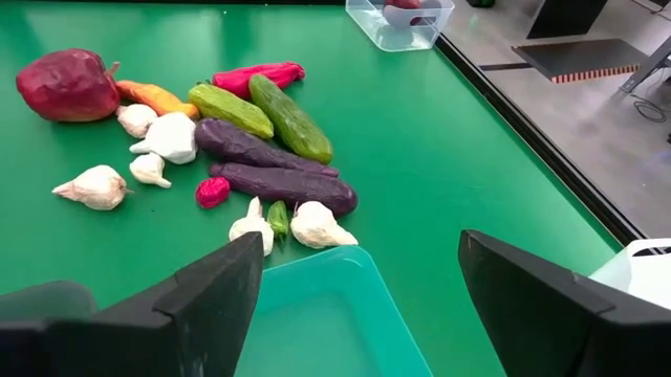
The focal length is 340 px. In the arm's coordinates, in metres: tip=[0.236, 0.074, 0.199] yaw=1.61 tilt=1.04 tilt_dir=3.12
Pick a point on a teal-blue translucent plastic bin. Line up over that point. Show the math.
Teal-blue translucent plastic bin: pixel (329, 331)
Where the gripper would land: (320, 375)
Error right in the image ~ 0.006 m
Error up in the image ~ 0.034 m
Image right, in the arm's axes = (cos(yaw), sin(yaw)) = (cos(1.61), sin(1.61)) = (-0.039, 0.999)
Image up, in the arm's axes = (-sin(yaw), cos(yaw)) = (-0.999, -0.039)
Move = error right * image right + error up * image up = 0.006 * (-0.039, 0.999) + 0.034 * (-0.999, -0.039) = (-0.034, 0.005) m
Goal = tip + move = (0.236, 0.074) + (-0.034, 0.005) = (0.202, 0.079) m
Length of the move = sqrt((-0.034)**2 + 0.005**2) = 0.034 m
Lined up to begin with (within 0.02 m)? 0.034 >= 0.02, so no
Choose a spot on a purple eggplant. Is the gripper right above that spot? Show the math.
Purple eggplant: pixel (276, 183)
Where the gripper would land: (320, 375)
Error right in the image ~ -0.052 m
Error up in the image ~ 0.171 m
Image right, in the arm's axes = (cos(yaw), sin(yaw)) = (cos(1.61), sin(1.61)) = (-0.039, 0.999)
Image up, in the arm's axes = (-sin(yaw), cos(yaw)) = (-0.999, -0.039)
Move = error right * image right + error up * image up = -0.052 * (-0.039, 0.999) + 0.171 * (-0.999, -0.039) = (-0.169, -0.059) m
Goal = tip + move = (0.236, 0.074) + (-0.169, -0.059) = (0.067, 0.015) m
Length of the move = sqrt((-0.169)**2 + (-0.059)**2) = 0.179 m
Lined up (within 0.02 m)? 0.179 >= 0.02, so no
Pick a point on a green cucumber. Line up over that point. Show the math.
Green cucumber: pixel (301, 135)
Where the gripper would land: (320, 375)
Error right in the image ~ -0.031 m
Error up in the image ~ 0.243 m
Image right, in the arm's axes = (cos(yaw), sin(yaw)) = (cos(1.61), sin(1.61)) = (-0.039, 0.999)
Image up, in the arm's axes = (-sin(yaw), cos(yaw)) = (-0.999, -0.039)
Move = error right * image right + error up * image up = -0.031 * (-0.039, 0.999) + 0.243 * (-0.999, -0.039) = (-0.242, -0.040) m
Goal = tip + move = (0.236, 0.074) + (-0.242, -0.040) = (-0.006, 0.034) m
Length of the move = sqrt((-0.242)**2 + (-0.040)**2) = 0.245 m
Lined up to begin with (within 0.02 m)? 0.245 >= 0.02, so no
